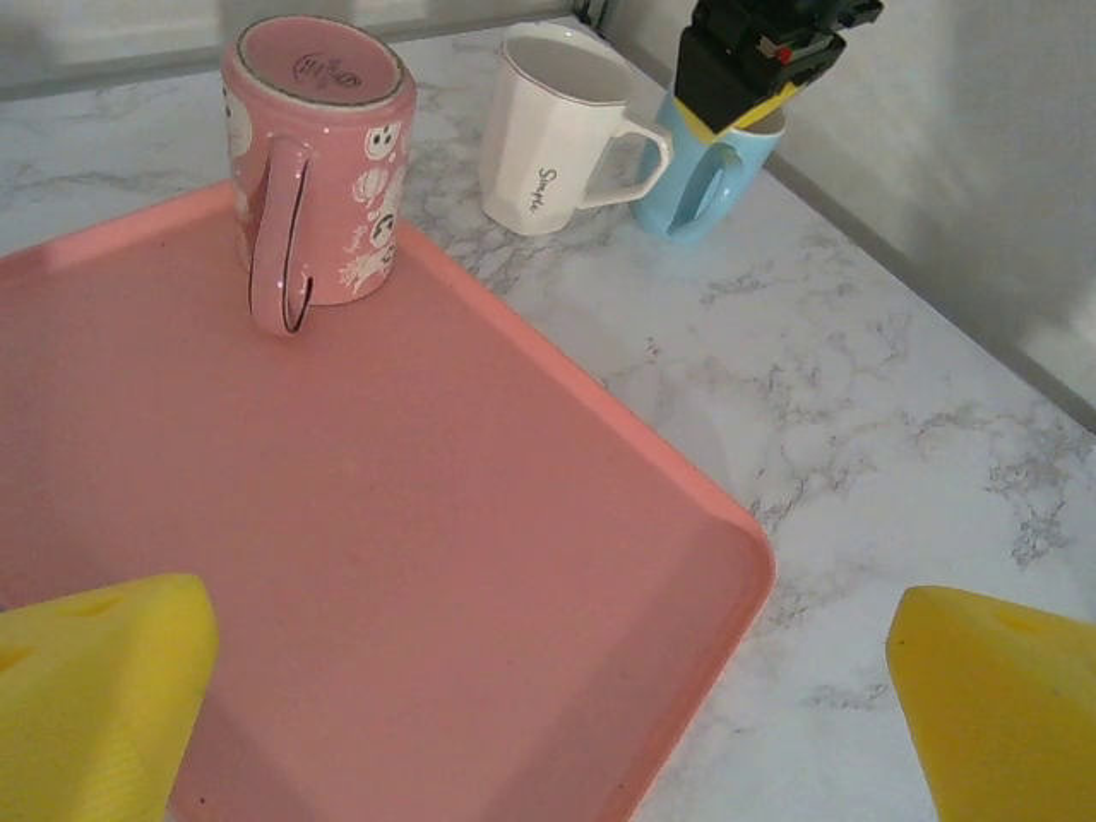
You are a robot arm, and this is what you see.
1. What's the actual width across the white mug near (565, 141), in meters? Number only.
0.111
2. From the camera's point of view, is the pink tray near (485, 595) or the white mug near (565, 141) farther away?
white mug
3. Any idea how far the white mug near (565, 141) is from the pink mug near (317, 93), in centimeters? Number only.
14.7
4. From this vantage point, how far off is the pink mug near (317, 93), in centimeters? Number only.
29.2
